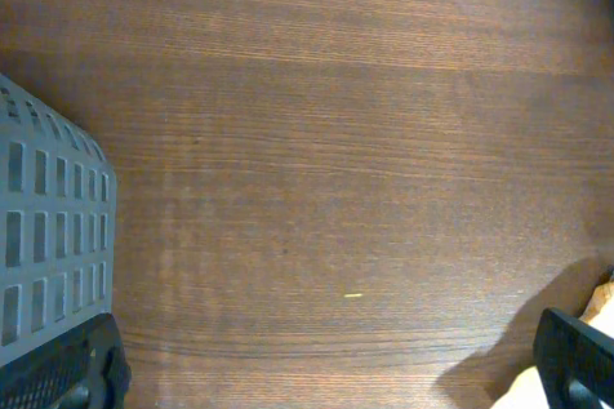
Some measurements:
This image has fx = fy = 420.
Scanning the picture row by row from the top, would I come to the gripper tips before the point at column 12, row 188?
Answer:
No.
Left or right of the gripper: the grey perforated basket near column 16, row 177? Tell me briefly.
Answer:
That's left.
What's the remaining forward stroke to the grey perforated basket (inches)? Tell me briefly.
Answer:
The grey perforated basket: 4.4 inches.
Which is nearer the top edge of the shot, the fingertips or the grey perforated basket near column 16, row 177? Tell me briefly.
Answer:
The grey perforated basket near column 16, row 177 is nearer the top of the shot than the fingertips.
